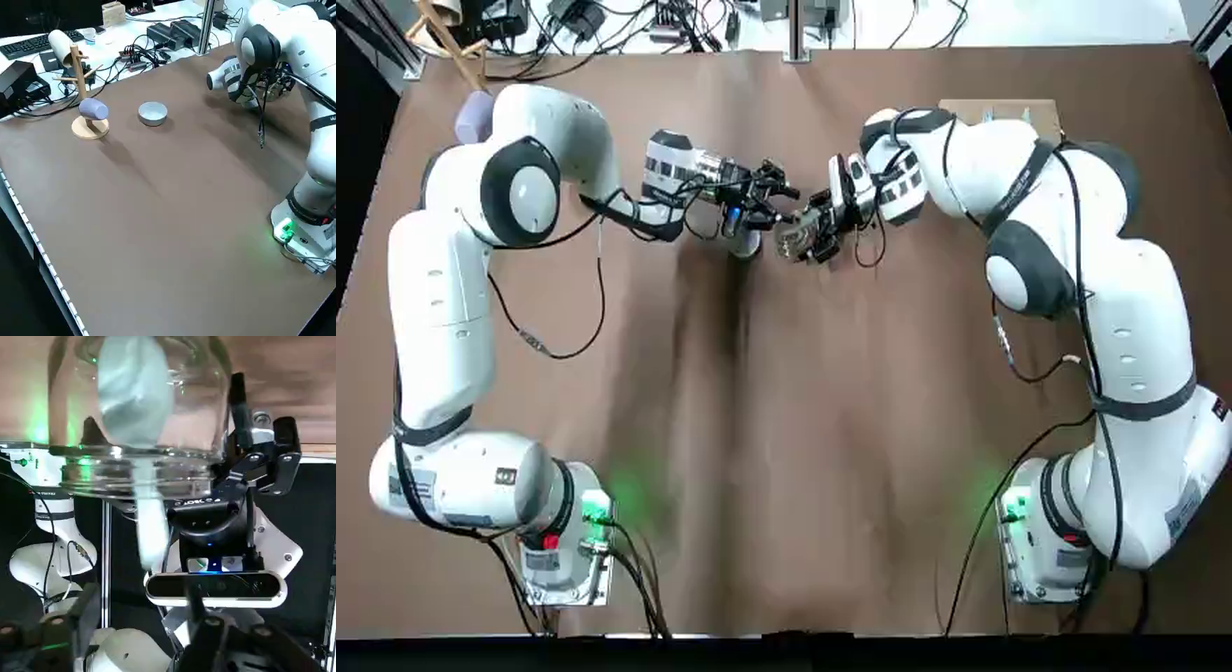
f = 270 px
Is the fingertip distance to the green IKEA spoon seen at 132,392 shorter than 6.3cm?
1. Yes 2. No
2. No
